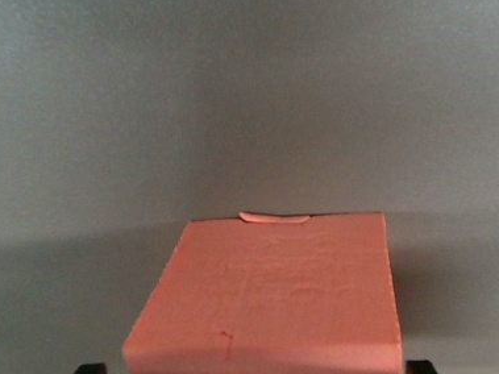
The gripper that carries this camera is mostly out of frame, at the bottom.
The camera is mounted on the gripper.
Laterally, the orange block at (269, 343) lies away from the gripper tips by 5mm to the right.
In the wrist view, the vertical jog that puts the tool tip in line with the orange block at (269, 343) is 30mm up.
